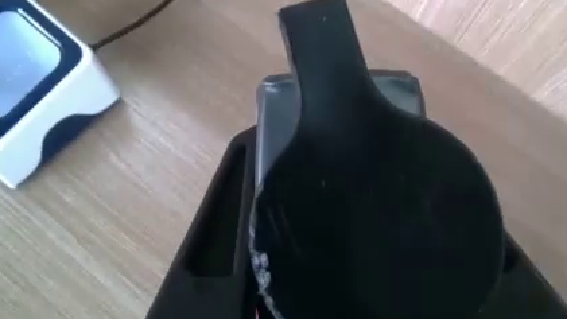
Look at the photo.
The point at (27, 117) sits 29.7 cm from the camera.
A straight line from the point at (4, 132) to the point at (132, 150) would be 9.0 cm long.
The estimated depth of the point at (132, 150) from the camera is 35.6 cm.
